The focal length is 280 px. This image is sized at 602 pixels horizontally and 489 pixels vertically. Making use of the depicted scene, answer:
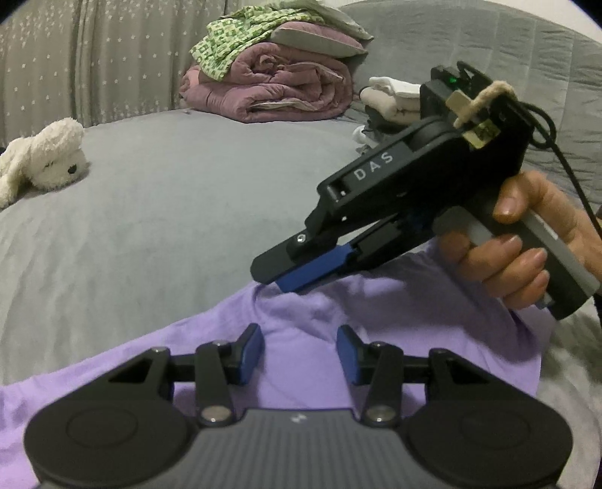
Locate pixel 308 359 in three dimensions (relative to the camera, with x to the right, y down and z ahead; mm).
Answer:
(5, 50, 145)

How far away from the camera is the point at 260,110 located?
0.843 m

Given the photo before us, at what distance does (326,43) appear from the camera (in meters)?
0.803

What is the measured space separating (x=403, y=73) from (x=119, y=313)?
1.107m

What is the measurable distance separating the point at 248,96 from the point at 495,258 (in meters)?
0.902

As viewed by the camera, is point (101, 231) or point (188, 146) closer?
point (101, 231)

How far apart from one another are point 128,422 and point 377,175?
0.406 feet

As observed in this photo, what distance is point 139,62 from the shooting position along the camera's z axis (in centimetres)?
150.4

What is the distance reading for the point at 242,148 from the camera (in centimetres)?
52.7

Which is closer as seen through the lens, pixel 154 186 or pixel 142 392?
pixel 142 392

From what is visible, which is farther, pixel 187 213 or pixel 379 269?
pixel 187 213

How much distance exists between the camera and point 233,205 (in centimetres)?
30.2

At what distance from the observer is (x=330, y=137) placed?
2.329 ft

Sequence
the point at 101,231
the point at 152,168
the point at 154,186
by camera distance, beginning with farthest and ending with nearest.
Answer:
the point at 152,168, the point at 154,186, the point at 101,231

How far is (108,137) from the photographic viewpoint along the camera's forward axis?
68.0 centimetres

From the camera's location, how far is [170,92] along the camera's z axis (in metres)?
1.808

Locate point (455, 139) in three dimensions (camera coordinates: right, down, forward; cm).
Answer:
(7.1, -5.7, 10.4)

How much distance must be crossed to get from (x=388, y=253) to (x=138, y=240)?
0.217 metres

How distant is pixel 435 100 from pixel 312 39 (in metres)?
0.920

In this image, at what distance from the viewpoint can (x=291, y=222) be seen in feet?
0.925

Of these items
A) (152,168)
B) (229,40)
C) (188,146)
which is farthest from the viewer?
(229,40)

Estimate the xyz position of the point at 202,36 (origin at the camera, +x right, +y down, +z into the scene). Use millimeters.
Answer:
(-790, -1880, 1647)

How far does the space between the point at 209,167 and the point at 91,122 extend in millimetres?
2059
